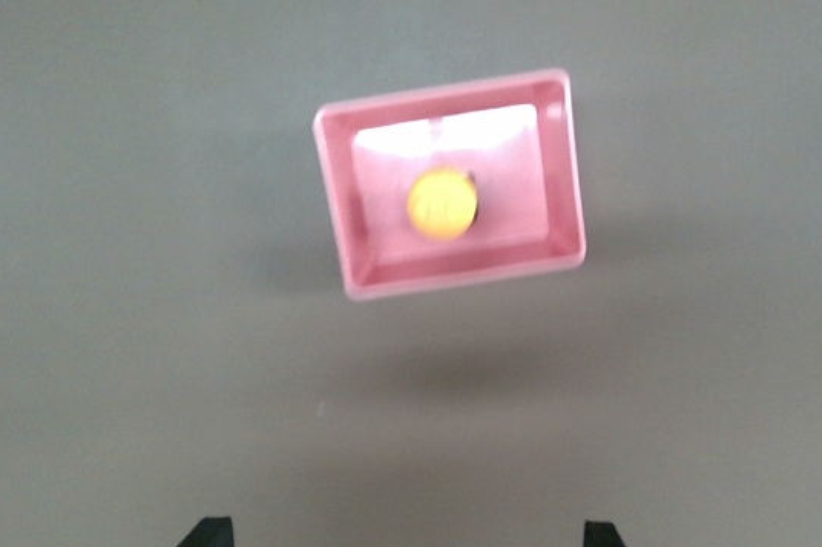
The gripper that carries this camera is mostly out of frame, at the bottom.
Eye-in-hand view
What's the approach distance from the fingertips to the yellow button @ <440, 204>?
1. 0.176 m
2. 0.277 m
1.
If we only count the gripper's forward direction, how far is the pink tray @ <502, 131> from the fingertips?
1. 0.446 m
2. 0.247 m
2.
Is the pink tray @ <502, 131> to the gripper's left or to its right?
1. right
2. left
1.
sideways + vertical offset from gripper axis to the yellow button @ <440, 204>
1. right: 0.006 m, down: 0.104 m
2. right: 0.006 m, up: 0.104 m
2.
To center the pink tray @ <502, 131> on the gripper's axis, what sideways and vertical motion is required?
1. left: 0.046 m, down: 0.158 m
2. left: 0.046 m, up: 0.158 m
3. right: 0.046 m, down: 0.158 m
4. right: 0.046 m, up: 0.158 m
4.
